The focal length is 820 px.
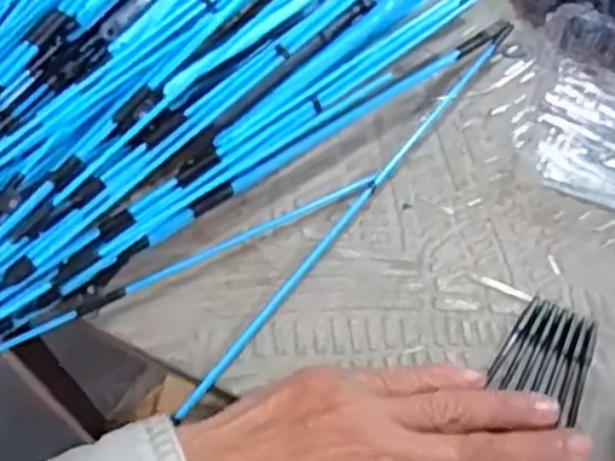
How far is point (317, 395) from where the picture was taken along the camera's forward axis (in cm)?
30.7

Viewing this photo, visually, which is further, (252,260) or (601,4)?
(601,4)

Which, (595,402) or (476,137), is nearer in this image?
(595,402)

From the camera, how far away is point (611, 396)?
33.7 cm

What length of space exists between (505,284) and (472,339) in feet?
0.100

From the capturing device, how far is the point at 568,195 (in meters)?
0.380

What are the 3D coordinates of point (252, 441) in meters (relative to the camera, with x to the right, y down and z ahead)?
(-0.020, 0.075, 0.295)

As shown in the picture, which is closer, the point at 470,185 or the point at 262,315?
the point at 262,315

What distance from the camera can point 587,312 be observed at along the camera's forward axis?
0.352 m

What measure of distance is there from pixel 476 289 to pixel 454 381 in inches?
1.86

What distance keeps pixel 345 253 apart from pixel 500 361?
0.081 metres

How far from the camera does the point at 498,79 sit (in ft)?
1.345

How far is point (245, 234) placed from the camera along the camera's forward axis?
0.366 meters

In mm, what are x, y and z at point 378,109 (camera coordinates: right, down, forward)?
(34, -59, 396)

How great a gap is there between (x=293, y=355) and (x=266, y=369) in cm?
1.2

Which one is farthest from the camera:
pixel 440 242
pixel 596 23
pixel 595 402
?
pixel 596 23

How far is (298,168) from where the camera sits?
38.5cm

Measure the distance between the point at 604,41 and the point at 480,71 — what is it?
0.213 ft

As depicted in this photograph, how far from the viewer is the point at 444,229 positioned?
37.2 centimetres

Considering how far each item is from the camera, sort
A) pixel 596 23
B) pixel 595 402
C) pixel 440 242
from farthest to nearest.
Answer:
pixel 596 23, pixel 440 242, pixel 595 402

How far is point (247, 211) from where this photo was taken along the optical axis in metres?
0.372

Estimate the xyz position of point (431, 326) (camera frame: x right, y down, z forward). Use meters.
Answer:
(0.053, 0.041, 0.349)

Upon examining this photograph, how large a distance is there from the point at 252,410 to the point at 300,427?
0.82 inches
